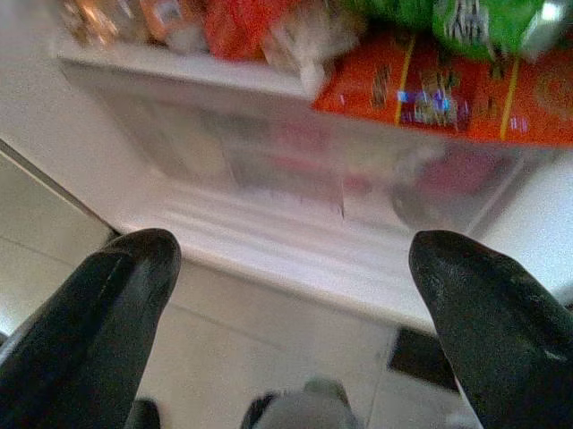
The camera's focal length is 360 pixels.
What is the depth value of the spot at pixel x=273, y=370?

0.558m

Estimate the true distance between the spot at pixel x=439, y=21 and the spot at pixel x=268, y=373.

0.513m

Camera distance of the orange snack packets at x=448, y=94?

0.242m

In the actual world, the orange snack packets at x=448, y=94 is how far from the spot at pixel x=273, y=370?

0.472m

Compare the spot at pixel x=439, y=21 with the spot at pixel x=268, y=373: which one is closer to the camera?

The spot at pixel x=439, y=21

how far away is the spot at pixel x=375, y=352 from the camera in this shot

0.538m

